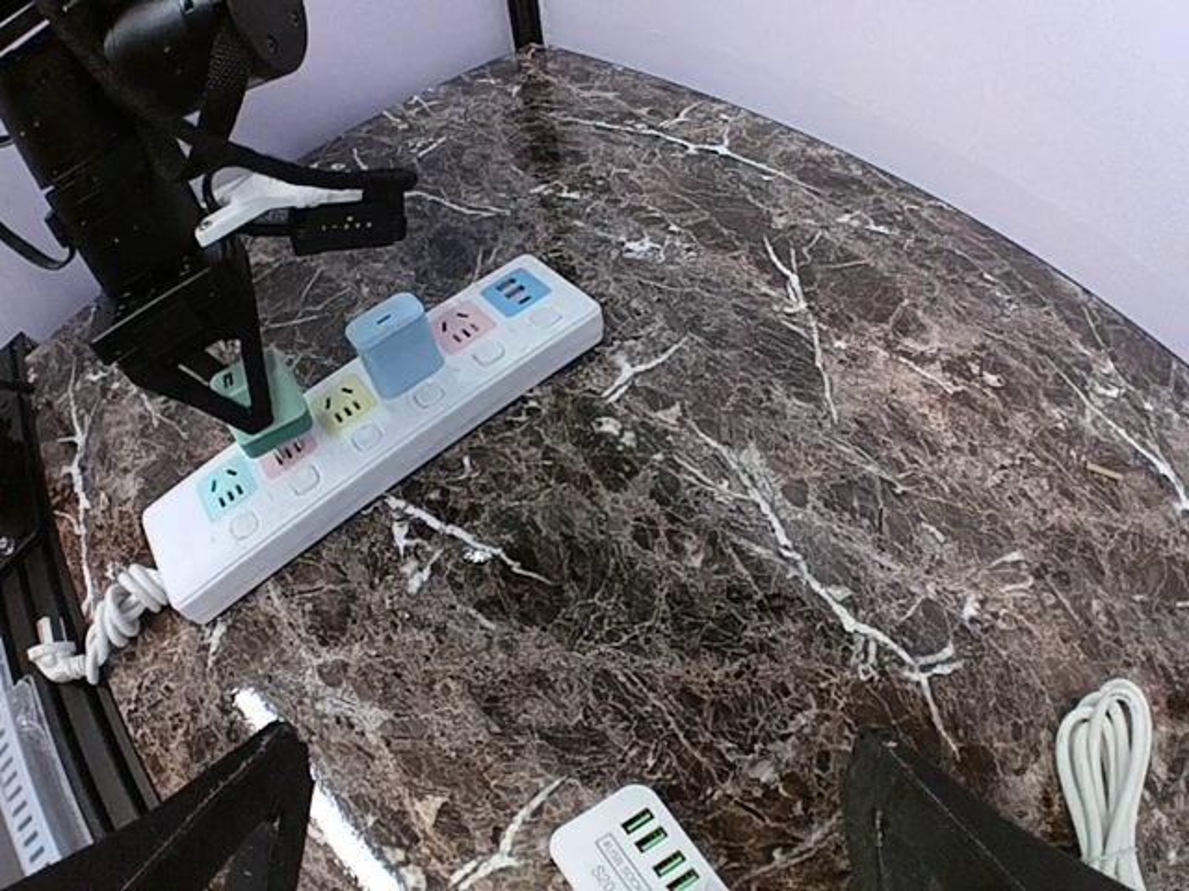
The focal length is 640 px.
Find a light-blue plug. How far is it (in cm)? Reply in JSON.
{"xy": [394, 342], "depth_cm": 32.4}
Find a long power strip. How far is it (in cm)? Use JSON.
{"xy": [246, 515], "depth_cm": 31.3}
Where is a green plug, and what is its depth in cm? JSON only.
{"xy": [290, 413], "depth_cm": 30.3}
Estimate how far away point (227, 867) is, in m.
0.072
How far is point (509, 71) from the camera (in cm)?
65.7
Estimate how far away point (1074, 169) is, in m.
0.371
